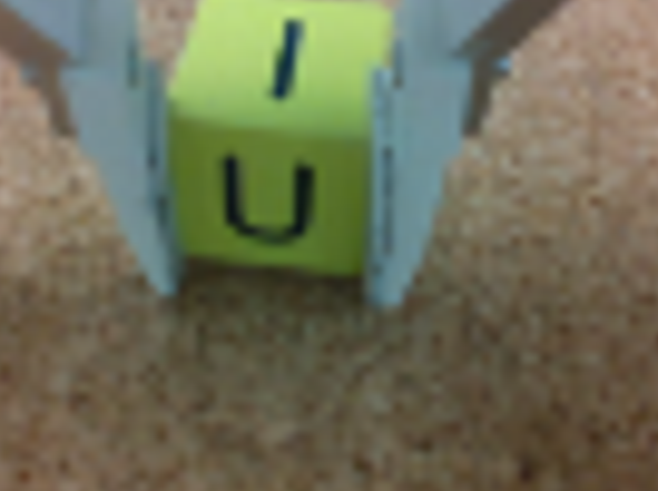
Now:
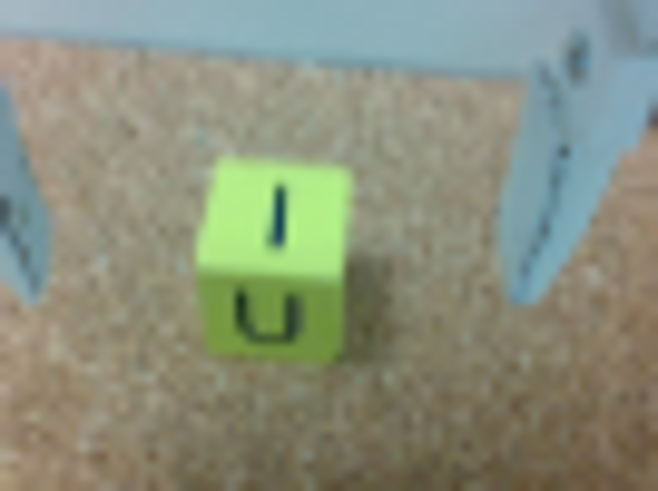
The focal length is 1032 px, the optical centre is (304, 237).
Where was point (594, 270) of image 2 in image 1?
out of view
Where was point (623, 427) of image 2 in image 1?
out of view
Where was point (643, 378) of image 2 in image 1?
out of view
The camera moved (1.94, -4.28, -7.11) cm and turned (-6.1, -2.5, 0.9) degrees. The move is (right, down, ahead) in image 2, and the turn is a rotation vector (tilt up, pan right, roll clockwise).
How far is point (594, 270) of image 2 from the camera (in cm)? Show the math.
Same point in image 1: out of view, so can't triangulate
Depth by eye ≈ 27.9 cm
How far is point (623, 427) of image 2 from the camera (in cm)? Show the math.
Same point in image 1: out of view, so can't triangulate
Depth by eye ≈ 25.0 cm
